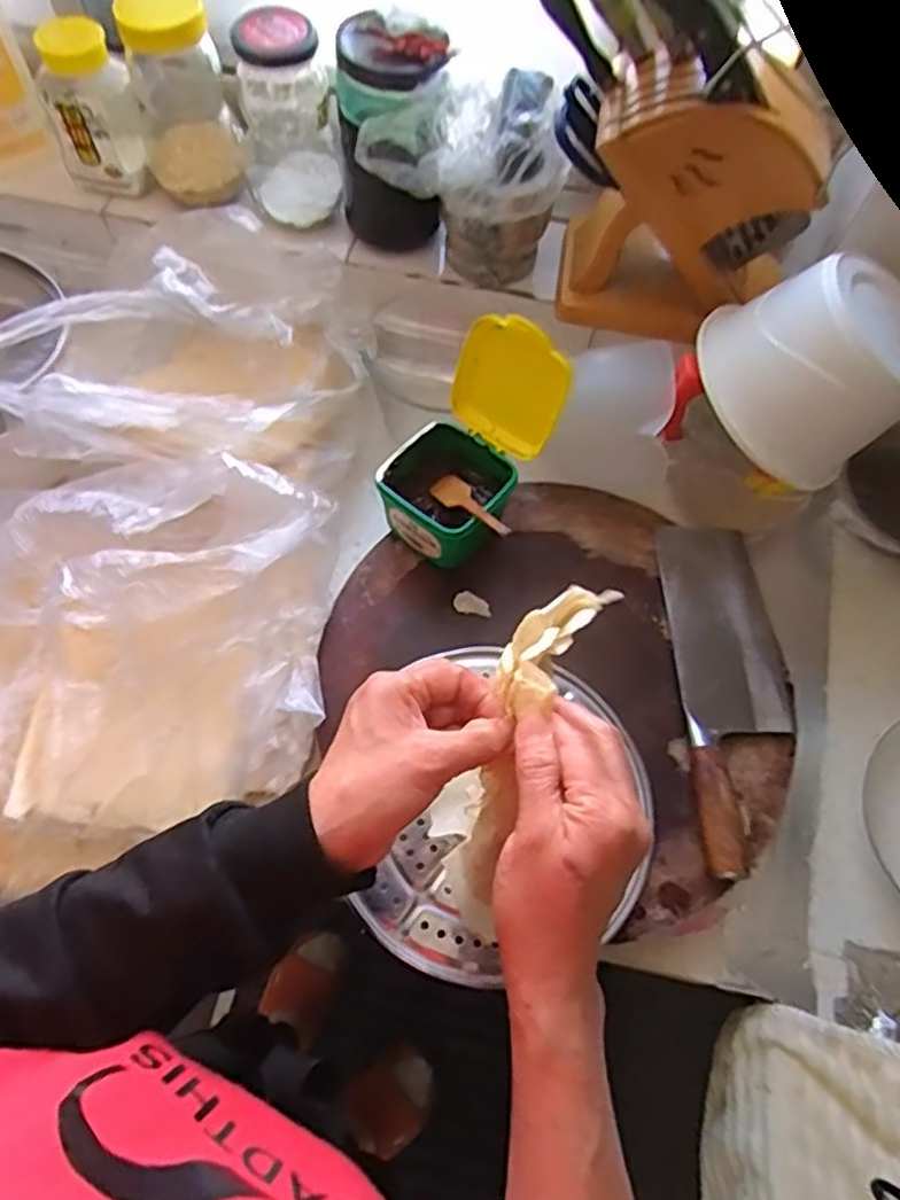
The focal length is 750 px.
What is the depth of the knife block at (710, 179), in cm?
65.6
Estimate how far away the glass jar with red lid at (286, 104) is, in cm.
68.2
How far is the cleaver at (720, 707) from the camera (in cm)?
62.3
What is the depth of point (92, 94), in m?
0.67
